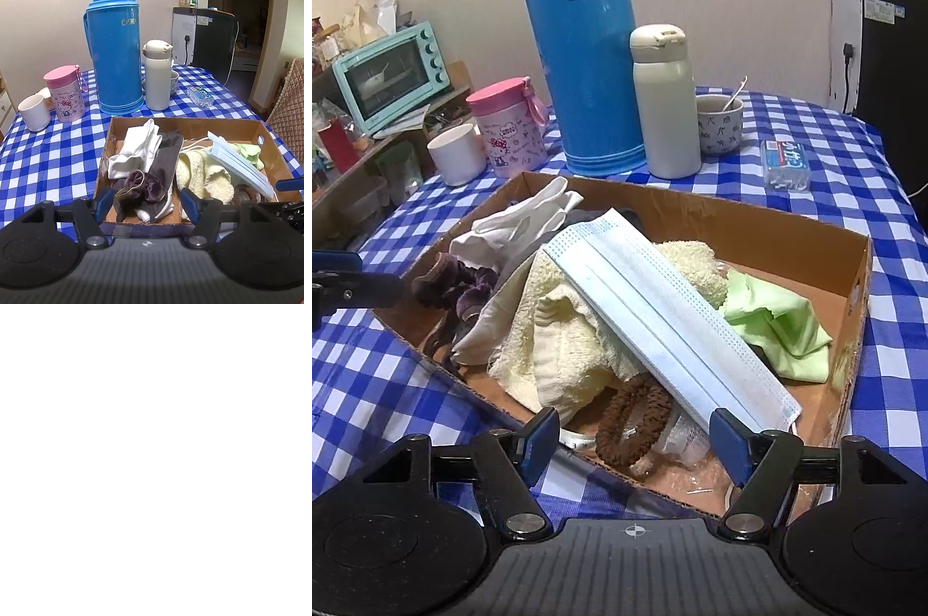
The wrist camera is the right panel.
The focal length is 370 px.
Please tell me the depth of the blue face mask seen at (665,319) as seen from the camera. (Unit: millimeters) The depth is 199 millimeters.
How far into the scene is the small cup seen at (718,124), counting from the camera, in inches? Maybe 16.6 inches.
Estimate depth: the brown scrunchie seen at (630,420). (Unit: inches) 8.3 inches.
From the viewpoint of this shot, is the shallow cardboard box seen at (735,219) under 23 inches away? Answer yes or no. yes
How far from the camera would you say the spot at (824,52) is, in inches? Looks like 30.4 inches.
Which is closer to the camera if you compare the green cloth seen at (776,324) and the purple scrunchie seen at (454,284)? It's the green cloth.
